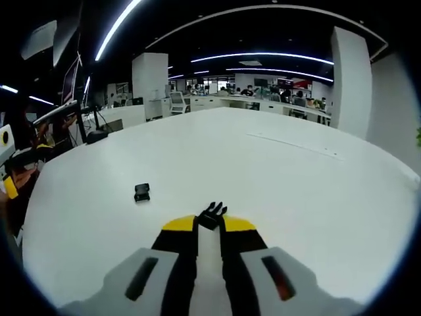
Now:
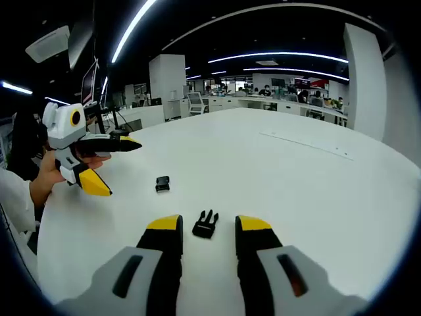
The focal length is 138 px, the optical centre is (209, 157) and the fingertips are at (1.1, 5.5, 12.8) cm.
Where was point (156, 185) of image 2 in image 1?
[135, 195]
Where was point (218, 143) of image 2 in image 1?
[201, 144]
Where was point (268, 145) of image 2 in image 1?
[256, 146]
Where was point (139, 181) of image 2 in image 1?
[117, 188]
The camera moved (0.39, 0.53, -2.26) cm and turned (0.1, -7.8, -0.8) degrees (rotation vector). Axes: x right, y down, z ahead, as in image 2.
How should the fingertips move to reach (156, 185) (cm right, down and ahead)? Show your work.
Same point in image 1: (135, 195)
Lens distortion: too large to triangulate
Depth ≈ 18.0 cm
Right of the camera ≈ -7.5 cm
Down from the camera ≈ 4.0 cm
Offset = (right, down, depth) − fingertips = (-7.5, 4.0, 18.0) − (1.1, 5.5, 12.8) = (-8.6, -1.5, 5.2) cm
Is that point where the fingertips would close? no
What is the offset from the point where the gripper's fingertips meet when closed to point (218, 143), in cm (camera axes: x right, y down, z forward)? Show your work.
Same point in image 1: (201, 144)
Lens distortion: small
With the camera's turn undone = (201, 144) rotated by (-0.1, 7.8, 0.8) degrees = (220, 144)
Parallax in x = 220 − 218 = 2 px, too small to triangulate
Depth ≈ 33.6 cm
Right of the camera ≈ 2.0 cm
Down from the camera ≈ -3.5 cm
Offset = (right, down, depth) − fingertips = (2.0, -3.5, 33.6) − (1.1, 5.5, 12.8) = (0.9, -9.0, 20.8) cm
Is that point where the fingertips would close? no
